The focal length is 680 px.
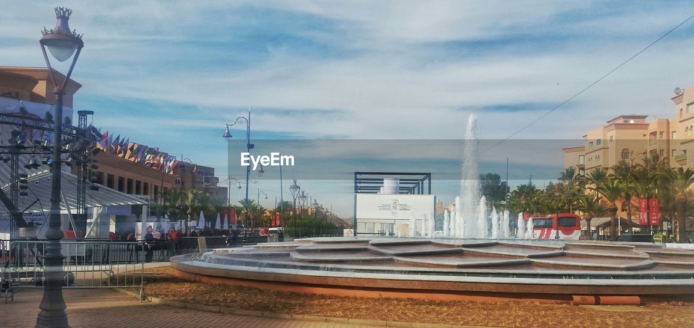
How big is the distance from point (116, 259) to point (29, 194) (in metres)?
24.3

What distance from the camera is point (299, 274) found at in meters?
13.8

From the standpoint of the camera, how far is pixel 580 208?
66916 mm

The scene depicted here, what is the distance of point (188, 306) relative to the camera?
12.9 m

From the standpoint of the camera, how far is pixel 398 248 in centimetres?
1752

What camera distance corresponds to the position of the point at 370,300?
42.3 feet

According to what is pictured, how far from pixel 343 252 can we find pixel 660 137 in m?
55.1

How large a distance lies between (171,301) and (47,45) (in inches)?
219

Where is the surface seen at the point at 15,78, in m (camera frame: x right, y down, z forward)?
(-27.36, -7.05, 55.83)

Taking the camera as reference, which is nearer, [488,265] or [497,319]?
[497,319]

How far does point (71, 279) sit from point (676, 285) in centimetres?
1315

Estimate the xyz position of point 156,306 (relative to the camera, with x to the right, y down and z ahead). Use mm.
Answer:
(-3711, 2768, 13257)

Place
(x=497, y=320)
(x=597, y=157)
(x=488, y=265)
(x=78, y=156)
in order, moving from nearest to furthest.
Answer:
(x=497, y=320) → (x=488, y=265) → (x=78, y=156) → (x=597, y=157)

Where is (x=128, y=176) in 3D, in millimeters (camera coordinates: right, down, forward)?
(-23484, 1319, 72752)

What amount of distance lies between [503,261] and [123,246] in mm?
10169

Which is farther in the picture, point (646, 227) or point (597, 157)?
point (597, 157)

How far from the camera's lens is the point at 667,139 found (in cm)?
6172

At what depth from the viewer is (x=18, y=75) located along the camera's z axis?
55.7 metres

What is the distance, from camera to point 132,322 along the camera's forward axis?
1105 centimetres

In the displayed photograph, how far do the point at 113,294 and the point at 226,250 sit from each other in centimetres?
514

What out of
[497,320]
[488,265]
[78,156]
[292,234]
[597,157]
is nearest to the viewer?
[497,320]

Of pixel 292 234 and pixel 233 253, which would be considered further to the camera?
pixel 292 234

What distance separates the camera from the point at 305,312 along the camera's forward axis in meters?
11.7
